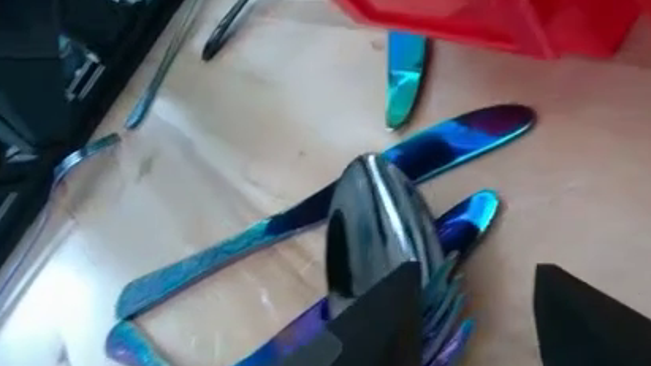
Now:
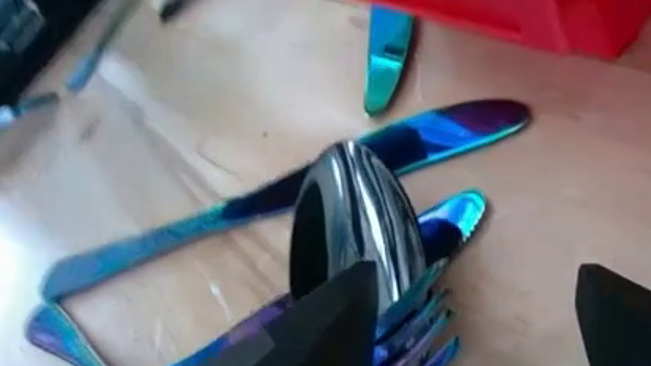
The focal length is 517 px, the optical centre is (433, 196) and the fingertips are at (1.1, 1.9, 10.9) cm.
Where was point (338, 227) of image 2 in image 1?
[365, 232]
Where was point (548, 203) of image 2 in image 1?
[554, 195]
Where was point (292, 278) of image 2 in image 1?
[329, 282]
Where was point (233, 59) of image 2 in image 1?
[269, 88]
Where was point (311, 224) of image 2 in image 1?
[342, 232]
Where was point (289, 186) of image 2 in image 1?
[322, 199]
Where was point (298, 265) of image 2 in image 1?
[334, 270]
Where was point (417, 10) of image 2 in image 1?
[424, 31]
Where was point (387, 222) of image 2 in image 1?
[408, 224]
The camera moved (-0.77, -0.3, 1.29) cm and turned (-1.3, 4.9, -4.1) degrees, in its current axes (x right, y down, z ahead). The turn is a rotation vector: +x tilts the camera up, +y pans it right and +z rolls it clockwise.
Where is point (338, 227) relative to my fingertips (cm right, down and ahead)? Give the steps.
In image 1: (365, 232)
Lens distortion: small
With the camera's turn undone = (365, 232) rotated by (1.3, -4.9, 4.1) degrees = (318, 214)
Disparity in x = 318 − 338 = -20 px
Pixels from centre = 318 − 433 = -115 px
Depth = (focal length × move right − pixels from centre × move ahead) / disparity = (517 × (-0.77) − (-115) × 1.29) / (-20) = (-398.09 − (-148.35)) / (-20) = -249.74 / (-20) = 12.5 cm
Right of the camera = (x − centre x) × depth / focal length = (338 − 433) × 12.5 / 517 = -2.3 cm
Down from the camera = (y − centre y) × depth / focal length = (227 − 196) × 12.5 / 517 = 0.7 cm
From the fingertips = (right, down, depth) − fingertips = (-2.3, 0.7, 12.5) − (1.1, 1.9, 10.9) = (-3.4, -1.2, 1.6) cm
Between the fingers? no
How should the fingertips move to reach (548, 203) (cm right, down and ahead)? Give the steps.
In image 1: (554, 195)
Lens distortion: small
With the camera's turn undone = (554, 195) rotated by (1.3, -4.9, 4.1) degrees = (508, 190)
Disparity in x = 508 − 548 = -40 px
Pixels from centre = 508 − 433 = 75 px
Depth = (focal length × move right − pixels from centre × move ahead) / disparity = (517 × (-0.77) − 75 × 1.29) / (-40) = (-398.09 − 96.75) / (-40) = -494.84 / (-40) = 12.4 cm
Right of the camera = (x − centre x) × depth / focal length = (548 − 433) × 12.4 / 517 = 2.8 cm
Down from the camera = (y − centre y) × depth / focal length = (203 − 196) × 12.4 / 517 = 0.2 cm
From the fingertips = (right, down, depth) − fingertips = (2.8, 0.2, 12.4) − (1.1, 1.9, 10.9) = (1.7, -1.7, 1.5) cm
Between the fingers? no
